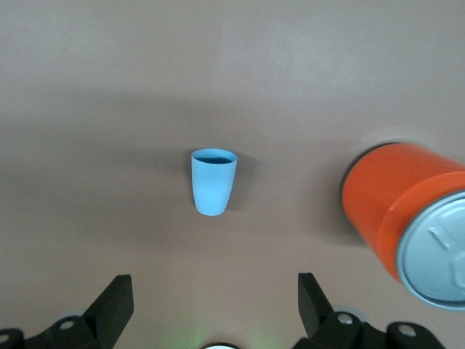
### Before I go further, how long is the cup near <213, 165>? Measure in inches. Just the number.
4.7

### What width must the gripper clear to close on the cup near <213, 165>? Measure in inches. Just the number.
2.7

### How far away does the cup near <213, 165> sit from the point where this was shot? Measure in inches. Just the number.
18.0

